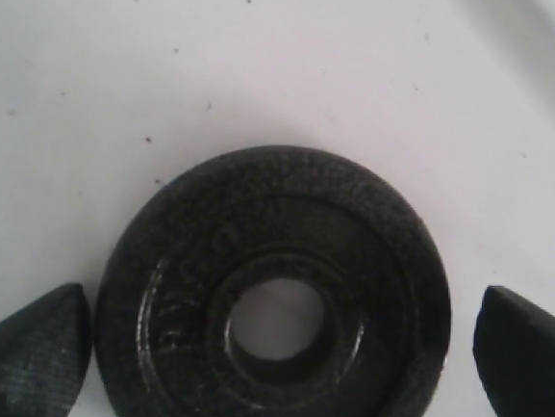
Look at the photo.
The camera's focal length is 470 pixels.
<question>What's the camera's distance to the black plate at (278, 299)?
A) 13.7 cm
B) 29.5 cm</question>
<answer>A)</answer>
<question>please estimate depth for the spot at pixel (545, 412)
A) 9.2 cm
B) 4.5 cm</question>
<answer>A)</answer>
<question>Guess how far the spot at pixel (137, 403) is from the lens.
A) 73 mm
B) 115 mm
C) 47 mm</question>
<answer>B)</answer>
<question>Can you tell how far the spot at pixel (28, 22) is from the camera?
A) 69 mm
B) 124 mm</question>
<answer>B)</answer>
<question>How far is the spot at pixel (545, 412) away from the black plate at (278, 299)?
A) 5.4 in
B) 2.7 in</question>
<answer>B)</answer>
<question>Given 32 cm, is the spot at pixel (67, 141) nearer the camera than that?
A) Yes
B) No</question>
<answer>A)</answer>
